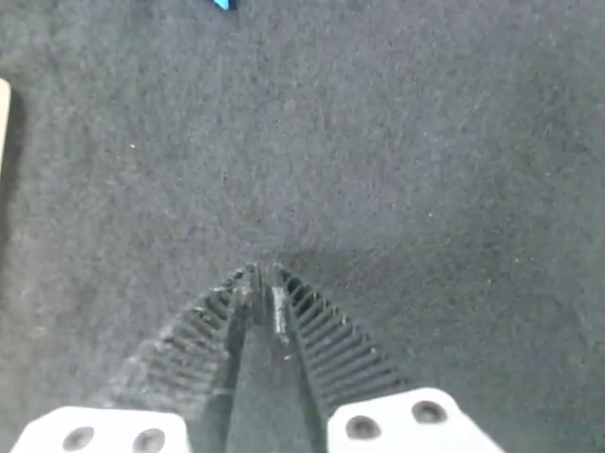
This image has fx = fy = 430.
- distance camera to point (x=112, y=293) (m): 0.13
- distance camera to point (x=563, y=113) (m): 0.14
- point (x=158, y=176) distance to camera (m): 0.13
